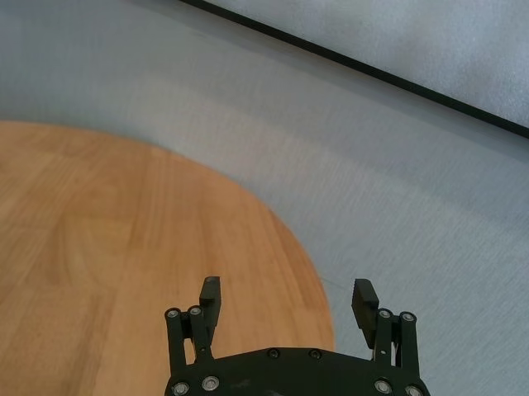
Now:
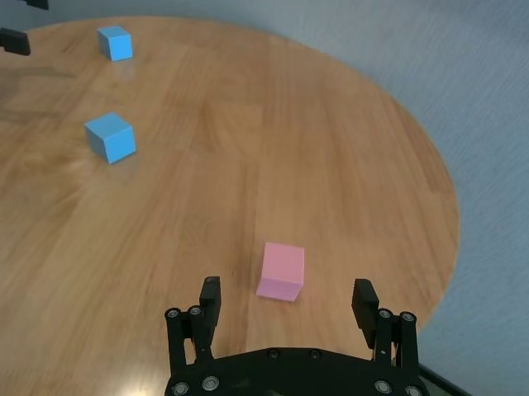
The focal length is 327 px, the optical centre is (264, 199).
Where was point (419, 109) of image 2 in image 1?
[297, 218]
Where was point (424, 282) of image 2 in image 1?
out of view
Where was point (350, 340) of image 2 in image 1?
out of view
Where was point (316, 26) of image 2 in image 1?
[197, 141]
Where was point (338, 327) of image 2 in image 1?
out of view
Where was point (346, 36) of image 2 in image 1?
[226, 152]
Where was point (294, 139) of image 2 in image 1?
[163, 261]
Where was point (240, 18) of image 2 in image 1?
[123, 128]
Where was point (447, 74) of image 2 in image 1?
[316, 189]
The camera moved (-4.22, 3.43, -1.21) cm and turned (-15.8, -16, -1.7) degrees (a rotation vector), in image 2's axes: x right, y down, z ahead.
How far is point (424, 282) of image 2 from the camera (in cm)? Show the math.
Same point in image 1: out of view, so can't triangulate
Depth by eye ≈ 28.2 cm
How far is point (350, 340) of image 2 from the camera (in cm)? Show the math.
Same point in image 1: out of view, so can't triangulate
Depth by eye ≈ 23.7 cm
